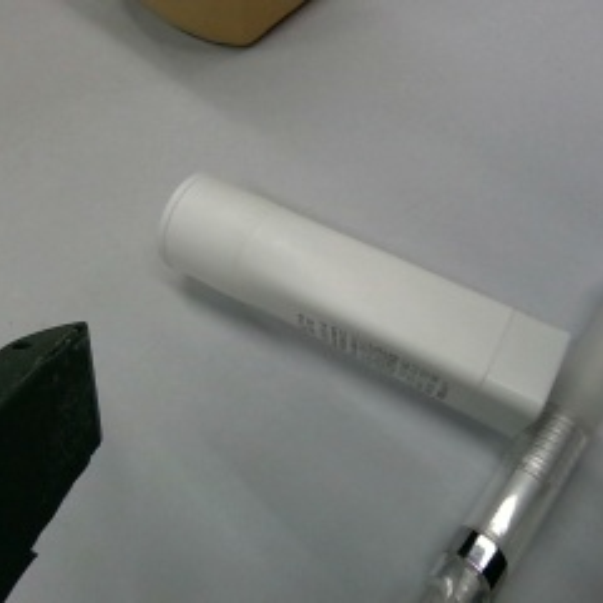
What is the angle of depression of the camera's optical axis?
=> 62°.
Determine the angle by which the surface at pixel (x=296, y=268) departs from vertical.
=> 74°.
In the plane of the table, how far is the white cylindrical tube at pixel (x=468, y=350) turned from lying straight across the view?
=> 29°.
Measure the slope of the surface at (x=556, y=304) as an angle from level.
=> 0°.
